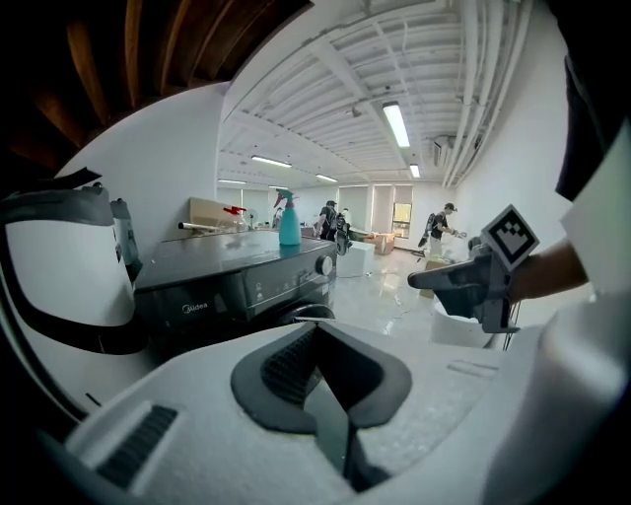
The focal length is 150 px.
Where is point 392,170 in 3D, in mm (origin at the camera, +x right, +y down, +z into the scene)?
(2456, -2514, 4103)

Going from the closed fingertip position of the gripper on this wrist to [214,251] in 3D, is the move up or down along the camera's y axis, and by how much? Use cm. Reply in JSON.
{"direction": "up", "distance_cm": 4.8}

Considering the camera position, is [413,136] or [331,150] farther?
[331,150]

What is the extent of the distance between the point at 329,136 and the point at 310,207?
2.782 meters

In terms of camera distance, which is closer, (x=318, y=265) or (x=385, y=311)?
(x=318, y=265)

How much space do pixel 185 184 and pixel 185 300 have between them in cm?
152.5

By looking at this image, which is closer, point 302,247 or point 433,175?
point 302,247

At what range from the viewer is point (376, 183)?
17.057 ft

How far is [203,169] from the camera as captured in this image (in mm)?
1209

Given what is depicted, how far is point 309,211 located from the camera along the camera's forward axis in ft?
17.382

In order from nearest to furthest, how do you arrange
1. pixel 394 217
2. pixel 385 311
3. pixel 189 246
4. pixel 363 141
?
pixel 189 246, pixel 385 311, pixel 363 141, pixel 394 217

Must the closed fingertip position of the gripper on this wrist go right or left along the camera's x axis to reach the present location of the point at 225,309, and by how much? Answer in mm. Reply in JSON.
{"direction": "left", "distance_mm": 190}

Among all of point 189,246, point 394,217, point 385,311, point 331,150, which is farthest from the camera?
point 394,217

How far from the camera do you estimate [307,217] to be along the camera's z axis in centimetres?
530.0

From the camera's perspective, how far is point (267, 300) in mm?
340

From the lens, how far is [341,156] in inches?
147.33

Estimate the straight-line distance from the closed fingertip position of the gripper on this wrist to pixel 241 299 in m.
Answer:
0.248

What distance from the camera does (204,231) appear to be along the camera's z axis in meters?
0.845

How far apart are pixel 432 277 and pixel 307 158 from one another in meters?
4.562

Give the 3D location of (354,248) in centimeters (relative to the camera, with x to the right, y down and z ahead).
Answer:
(80.5, -2.2, 302.3)

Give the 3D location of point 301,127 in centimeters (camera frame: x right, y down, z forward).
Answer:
(-27.3, -231.7, 237.2)

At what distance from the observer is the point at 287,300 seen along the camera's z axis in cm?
39.1

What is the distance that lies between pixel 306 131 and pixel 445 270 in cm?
338.3

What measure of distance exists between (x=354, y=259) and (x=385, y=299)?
1101mm

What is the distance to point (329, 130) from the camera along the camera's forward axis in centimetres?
245.1

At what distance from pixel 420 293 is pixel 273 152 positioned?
4.532 metres

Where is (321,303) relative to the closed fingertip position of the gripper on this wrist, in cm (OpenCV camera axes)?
(1.5, 14.7, 42.0)
